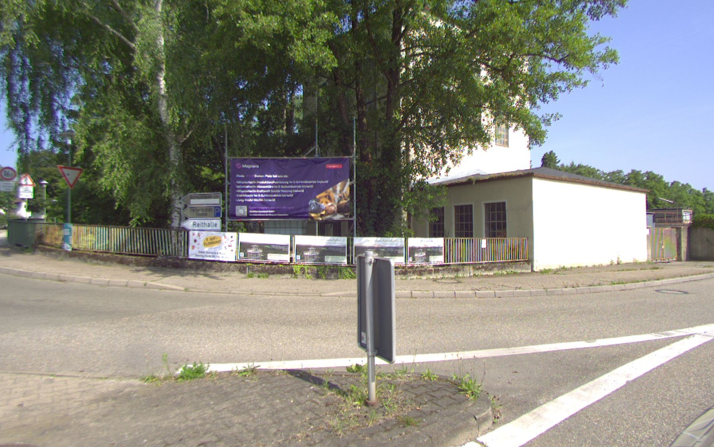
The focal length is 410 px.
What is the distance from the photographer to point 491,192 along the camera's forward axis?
16.0 m

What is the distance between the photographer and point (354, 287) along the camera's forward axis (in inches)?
376

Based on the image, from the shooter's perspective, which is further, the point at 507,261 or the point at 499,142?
the point at 499,142

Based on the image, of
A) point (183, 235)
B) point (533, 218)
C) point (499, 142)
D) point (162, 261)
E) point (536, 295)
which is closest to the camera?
point (536, 295)

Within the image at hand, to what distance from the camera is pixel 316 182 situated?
38.3 feet

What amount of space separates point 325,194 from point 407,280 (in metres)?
3.24

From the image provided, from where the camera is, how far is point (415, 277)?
11.3 meters

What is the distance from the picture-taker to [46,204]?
23624mm

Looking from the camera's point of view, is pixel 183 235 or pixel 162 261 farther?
pixel 183 235

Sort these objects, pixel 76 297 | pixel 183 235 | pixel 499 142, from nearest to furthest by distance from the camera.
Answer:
1. pixel 76 297
2. pixel 183 235
3. pixel 499 142

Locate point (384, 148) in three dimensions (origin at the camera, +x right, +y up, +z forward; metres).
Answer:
(0.87, 2.25, 12.93)

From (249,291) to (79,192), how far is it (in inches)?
710

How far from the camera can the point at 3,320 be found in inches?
243

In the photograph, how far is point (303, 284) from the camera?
1003 centimetres

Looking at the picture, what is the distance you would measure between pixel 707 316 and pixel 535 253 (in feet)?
24.0

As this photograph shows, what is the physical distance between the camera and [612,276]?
1266 cm

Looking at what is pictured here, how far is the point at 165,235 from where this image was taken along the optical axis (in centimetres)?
1173

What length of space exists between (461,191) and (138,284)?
1244 centimetres

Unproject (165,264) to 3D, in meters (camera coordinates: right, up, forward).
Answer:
(-5.37, -1.12, 11.64)

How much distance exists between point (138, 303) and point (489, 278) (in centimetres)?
873

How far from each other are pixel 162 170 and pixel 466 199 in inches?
446

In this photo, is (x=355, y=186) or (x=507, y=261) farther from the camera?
(x=507, y=261)

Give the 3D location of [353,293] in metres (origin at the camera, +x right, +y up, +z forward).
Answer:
(-0.06, -1.47, 8.99)
